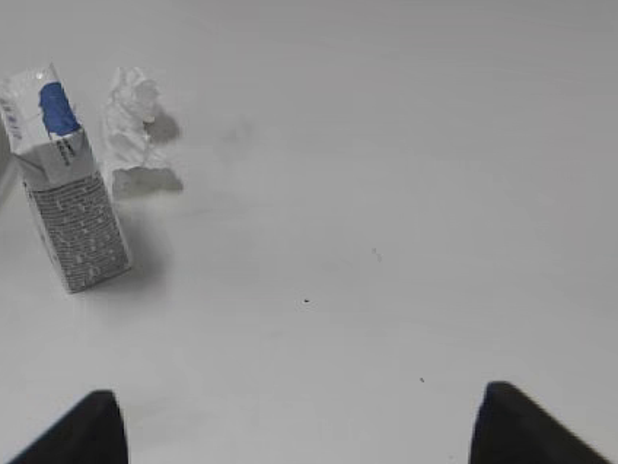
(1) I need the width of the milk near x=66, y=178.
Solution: approx. 3.6 centimeters
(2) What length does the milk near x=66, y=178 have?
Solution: approx. 11.5 centimeters
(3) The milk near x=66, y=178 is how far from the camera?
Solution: approx. 34.7 centimeters
